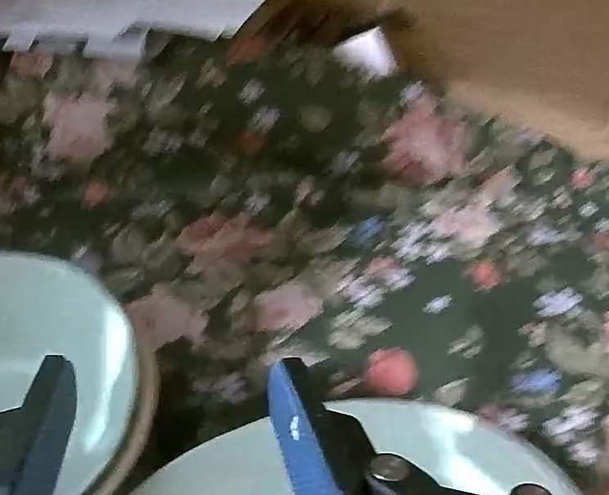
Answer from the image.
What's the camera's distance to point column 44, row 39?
26.5 centimetres

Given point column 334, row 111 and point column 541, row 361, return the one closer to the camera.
point column 541, row 361

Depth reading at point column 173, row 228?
32.5 centimetres

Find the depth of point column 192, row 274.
29.7 centimetres

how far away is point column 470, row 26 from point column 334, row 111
13.9 centimetres

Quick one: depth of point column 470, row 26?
34.3 centimetres

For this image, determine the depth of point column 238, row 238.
31.9 centimetres

